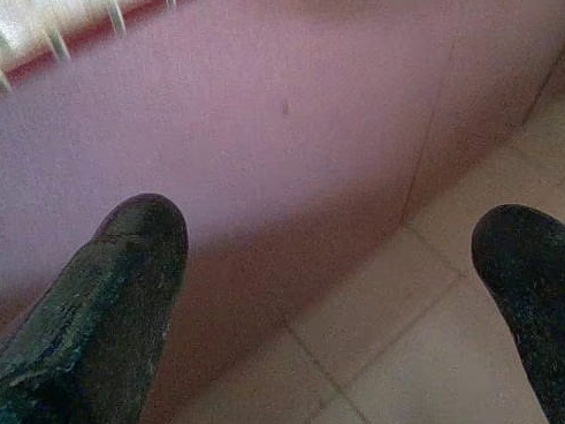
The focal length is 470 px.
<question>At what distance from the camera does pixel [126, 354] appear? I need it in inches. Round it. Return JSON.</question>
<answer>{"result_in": 3}</answer>
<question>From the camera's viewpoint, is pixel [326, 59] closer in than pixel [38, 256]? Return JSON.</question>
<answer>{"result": false}</answer>
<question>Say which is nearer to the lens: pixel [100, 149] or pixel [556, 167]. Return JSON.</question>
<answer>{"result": "pixel [100, 149]"}</answer>
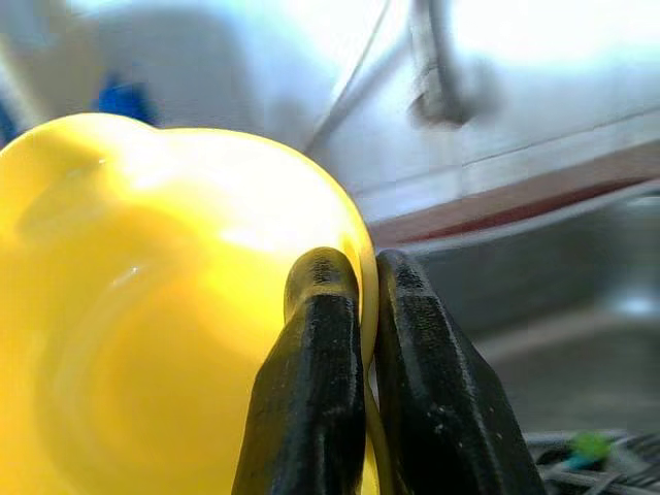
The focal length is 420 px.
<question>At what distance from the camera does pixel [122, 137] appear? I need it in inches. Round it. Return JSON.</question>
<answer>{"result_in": 5}</answer>
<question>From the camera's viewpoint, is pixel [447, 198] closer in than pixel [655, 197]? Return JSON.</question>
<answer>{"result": false}</answer>
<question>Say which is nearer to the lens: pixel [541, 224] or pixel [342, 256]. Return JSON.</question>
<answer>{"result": "pixel [342, 256]"}</answer>
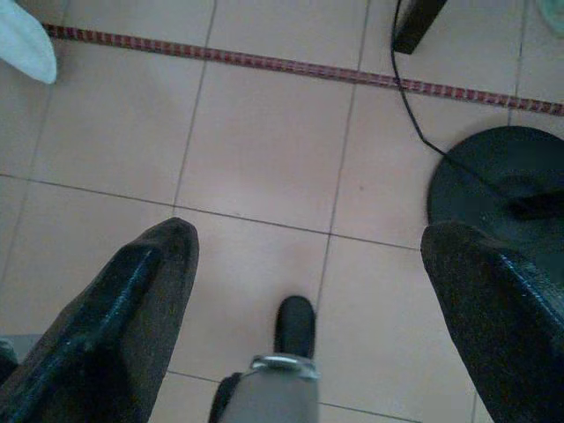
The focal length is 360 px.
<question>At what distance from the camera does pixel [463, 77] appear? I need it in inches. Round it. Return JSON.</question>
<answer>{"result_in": 27}</answer>
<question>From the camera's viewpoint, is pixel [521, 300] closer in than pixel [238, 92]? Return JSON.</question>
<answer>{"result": true}</answer>
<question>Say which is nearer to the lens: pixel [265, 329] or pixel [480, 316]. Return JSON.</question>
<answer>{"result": "pixel [480, 316]"}</answer>
